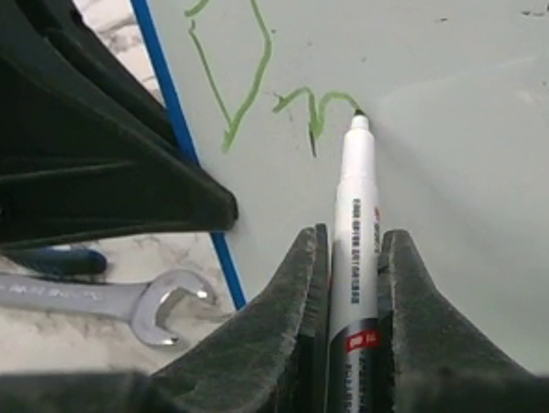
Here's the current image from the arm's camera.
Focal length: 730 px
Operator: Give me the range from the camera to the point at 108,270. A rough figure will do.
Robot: 44 centimeters
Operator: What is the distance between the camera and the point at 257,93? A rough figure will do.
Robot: 21 centimeters
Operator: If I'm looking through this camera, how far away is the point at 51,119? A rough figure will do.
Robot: 23 centimeters
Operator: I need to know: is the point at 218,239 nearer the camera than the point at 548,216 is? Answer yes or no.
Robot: no
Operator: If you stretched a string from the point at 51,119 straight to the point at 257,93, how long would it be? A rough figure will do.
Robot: 7 centimeters
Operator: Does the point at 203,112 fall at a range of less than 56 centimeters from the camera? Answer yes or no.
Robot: yes
